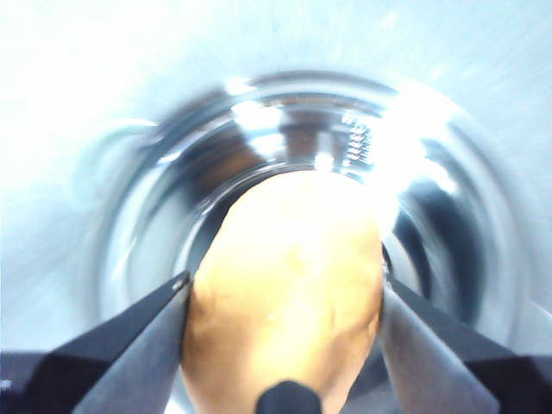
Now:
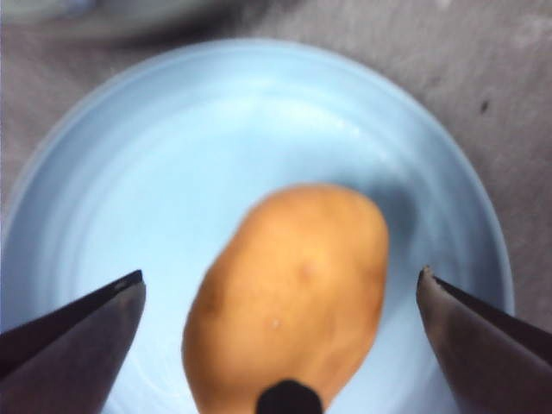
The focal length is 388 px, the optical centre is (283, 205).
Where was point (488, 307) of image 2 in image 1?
on the gripper
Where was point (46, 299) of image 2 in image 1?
out of view
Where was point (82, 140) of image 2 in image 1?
out of view
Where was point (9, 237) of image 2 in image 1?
out of view
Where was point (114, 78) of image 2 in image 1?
out of view
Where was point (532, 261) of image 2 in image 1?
out of view
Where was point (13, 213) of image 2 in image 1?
out of view
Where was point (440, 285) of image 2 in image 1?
on the gripper
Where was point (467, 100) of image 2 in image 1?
out of view
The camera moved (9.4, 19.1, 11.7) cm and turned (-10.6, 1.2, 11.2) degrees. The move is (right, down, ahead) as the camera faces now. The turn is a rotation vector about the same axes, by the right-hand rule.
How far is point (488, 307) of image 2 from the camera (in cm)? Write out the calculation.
Same point in image 1: it moves with the camera, so can't triangulate
Depth by eye ≈ 10.6 cm
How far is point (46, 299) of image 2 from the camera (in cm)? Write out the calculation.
Same point in image 1: out of view, so can't triangulate
Depth by eye ≈ 17.0 cm
